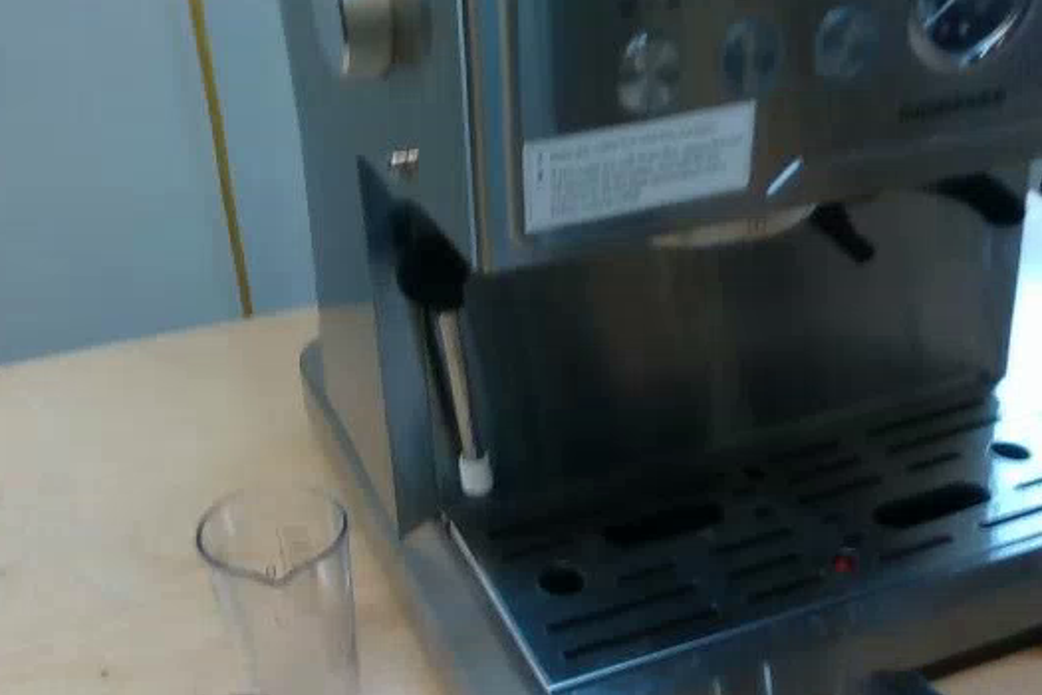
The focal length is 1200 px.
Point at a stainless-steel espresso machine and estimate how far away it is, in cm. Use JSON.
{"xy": [665, 259], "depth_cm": 48.8}
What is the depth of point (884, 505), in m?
0.521
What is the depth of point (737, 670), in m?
0.451
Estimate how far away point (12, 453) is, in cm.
66.2
